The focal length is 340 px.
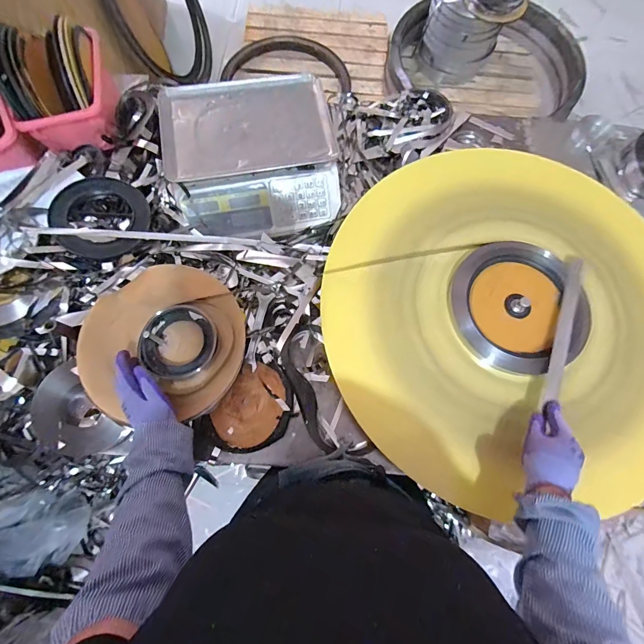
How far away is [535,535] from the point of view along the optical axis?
1.457 ft

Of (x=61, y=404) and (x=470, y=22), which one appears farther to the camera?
(x=470, y=22)

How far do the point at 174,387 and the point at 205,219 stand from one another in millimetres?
336

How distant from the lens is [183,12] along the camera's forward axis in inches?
77.58

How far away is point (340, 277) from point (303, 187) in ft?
0.679

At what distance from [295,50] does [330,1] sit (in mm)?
785

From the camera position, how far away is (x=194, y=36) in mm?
1960

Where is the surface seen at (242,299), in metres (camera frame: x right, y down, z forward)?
(-0.160, -0.044, 0.687)

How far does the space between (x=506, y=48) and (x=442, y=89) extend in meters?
0.529

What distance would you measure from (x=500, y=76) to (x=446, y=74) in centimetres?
29.5

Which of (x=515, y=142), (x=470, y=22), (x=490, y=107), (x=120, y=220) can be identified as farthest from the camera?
(x=490, y=107)

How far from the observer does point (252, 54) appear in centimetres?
166.0

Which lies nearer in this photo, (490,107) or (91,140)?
(91,140)

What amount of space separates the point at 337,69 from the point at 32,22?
1260 mm

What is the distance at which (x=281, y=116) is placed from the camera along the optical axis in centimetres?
69.9

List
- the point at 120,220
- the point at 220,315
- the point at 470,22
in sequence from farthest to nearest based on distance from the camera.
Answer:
the point at 470,22 → the point at 120,220 → the point at 220,315

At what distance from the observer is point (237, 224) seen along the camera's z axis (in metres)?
0.716

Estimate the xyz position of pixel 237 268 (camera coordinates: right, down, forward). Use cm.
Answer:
(-17.5, -11.2, 71.5)

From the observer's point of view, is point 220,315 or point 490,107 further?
point 490,107

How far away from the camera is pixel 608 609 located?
37.5 cm

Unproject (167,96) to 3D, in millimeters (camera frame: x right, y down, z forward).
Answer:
(-314, -459, 698)

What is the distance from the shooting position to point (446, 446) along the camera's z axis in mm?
586

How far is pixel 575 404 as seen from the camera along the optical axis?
63.5 centimetres
